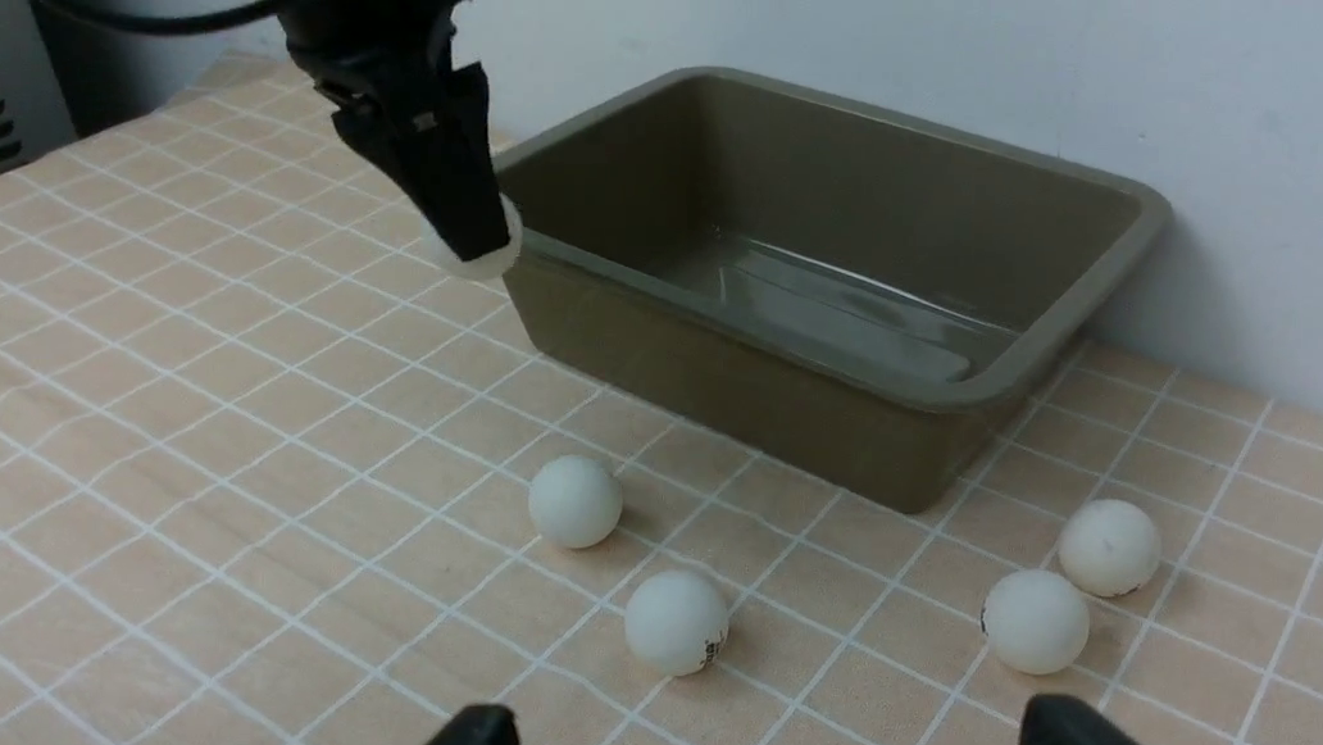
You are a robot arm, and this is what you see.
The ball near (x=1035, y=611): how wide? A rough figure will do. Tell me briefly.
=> It's about 39 millimeters across.
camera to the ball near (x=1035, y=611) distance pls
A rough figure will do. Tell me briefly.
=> About 431 millimeters.
